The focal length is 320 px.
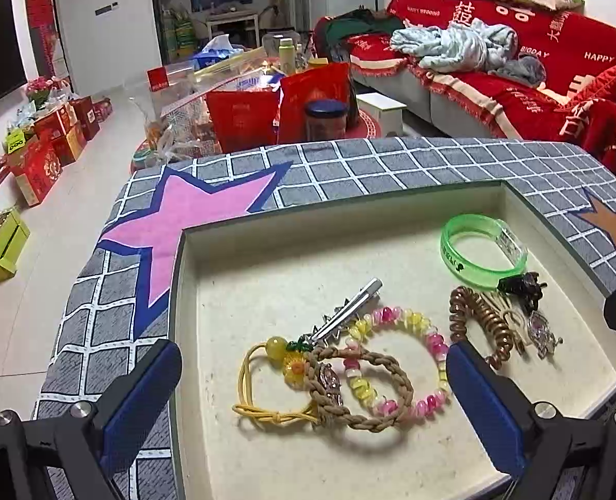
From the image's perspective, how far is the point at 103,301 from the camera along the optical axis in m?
0.217

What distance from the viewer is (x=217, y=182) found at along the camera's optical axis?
1.099 ft

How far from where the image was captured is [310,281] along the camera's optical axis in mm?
224

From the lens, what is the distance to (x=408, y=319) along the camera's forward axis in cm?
18.5

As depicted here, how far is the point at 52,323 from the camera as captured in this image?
33.49 inches

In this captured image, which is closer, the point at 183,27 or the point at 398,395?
the point at 398,395

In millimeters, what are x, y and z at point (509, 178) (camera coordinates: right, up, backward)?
(251, 89, -332)

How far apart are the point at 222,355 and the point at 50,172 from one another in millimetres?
2226

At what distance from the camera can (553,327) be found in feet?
0.582

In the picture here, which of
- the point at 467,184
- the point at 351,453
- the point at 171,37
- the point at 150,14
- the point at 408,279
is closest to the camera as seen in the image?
the point at 351,453

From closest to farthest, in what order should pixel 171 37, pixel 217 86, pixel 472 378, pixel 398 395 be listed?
pixel 472 378 < pixel 398 395 < pixel 217 86 < pixel 171 37

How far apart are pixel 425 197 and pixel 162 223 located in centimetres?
24.3

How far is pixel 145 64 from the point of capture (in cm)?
343.9

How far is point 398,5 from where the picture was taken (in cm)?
216.9

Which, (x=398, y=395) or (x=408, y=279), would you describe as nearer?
(x=398, y=395)

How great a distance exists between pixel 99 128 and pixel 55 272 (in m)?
1.891

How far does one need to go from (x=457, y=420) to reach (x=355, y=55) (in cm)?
234.0

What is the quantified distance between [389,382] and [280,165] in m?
0.267

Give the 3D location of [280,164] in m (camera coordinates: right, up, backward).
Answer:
(-0.031, 0.097, -0.354)

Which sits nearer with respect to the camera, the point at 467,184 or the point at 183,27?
the point at 467,184

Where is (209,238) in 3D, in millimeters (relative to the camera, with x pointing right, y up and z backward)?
(-72, 8, -226)

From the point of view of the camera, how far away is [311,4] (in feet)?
12.657

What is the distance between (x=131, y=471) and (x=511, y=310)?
0.261m
